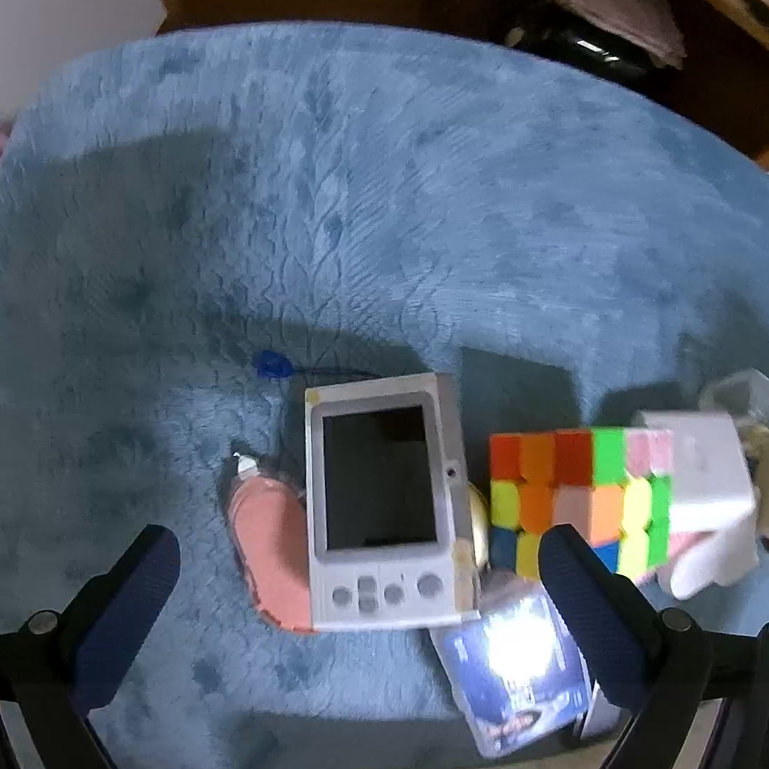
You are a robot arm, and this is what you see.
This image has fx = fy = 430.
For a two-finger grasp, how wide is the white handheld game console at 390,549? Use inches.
approximately 2.0 inches
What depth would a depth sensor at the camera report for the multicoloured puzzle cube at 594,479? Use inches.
approximately 4.3 inches
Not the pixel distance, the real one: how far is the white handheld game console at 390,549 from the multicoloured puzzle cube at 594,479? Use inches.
approximately 2.5 inches
